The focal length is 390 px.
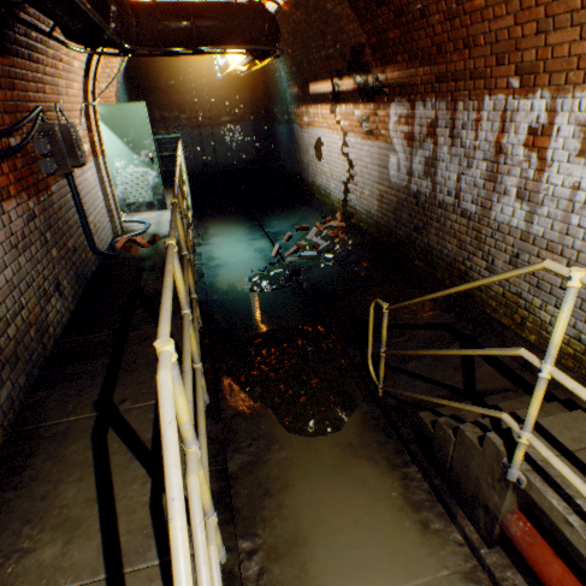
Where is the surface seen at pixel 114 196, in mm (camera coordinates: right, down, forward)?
(-3215, -1720, 7014)

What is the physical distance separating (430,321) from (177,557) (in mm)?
4469

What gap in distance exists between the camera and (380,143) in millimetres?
6265

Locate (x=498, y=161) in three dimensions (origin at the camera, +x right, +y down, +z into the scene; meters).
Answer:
(2.03, -1.29, 3.92)

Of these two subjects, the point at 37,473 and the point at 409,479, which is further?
the point at 409,479

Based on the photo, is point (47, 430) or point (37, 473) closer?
point (37, 473)

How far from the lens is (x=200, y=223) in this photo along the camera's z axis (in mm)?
11328

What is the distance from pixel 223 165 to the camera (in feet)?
49.8

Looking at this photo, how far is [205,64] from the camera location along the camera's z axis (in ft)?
45.0

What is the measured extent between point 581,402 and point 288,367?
2.82m

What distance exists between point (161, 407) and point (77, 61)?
632cm

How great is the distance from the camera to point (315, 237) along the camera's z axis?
810cm

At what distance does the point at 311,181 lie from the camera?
10.4m

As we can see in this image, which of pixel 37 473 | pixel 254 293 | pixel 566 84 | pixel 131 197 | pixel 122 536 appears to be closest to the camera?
pixel 122 536

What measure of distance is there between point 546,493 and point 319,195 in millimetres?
8623

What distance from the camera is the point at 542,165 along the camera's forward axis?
11.3ft

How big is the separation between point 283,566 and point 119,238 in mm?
5733

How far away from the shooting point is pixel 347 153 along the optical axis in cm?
763

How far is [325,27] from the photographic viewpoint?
6.57 meters

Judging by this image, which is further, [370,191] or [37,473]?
[370,191]

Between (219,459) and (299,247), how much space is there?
552cm

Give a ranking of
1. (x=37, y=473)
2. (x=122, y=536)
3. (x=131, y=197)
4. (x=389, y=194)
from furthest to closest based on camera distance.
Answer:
(x=131, y=197)
(x=389, y=194)
(x=37, y=473)
(x=122, y=536)

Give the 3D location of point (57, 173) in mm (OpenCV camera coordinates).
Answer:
(-2718, -1362, 4487)
